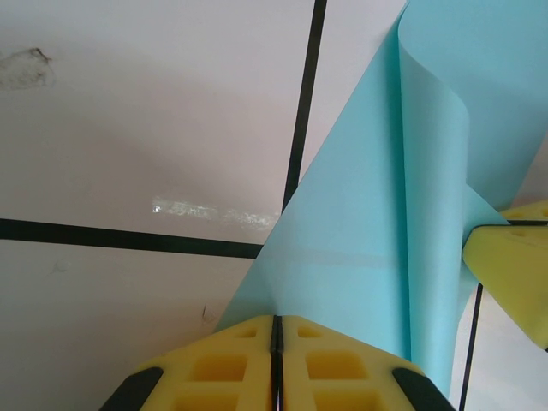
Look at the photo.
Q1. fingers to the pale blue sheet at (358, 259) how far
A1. 3.4 cm.

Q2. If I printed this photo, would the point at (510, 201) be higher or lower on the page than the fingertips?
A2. Higher.

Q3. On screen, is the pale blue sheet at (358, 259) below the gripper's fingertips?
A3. No.

